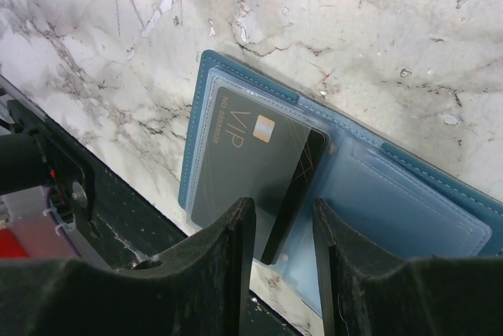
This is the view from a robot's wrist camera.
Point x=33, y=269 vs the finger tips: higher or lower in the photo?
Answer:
Point x=33, y=269 is lower in the photo.
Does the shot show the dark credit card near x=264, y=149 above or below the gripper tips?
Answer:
In the shot, the dark credit card near x=264, y=149 is above the gripper tips.
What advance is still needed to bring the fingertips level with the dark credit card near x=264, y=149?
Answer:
The dark credit card near x=264, y=149: 2.1 centimetres.
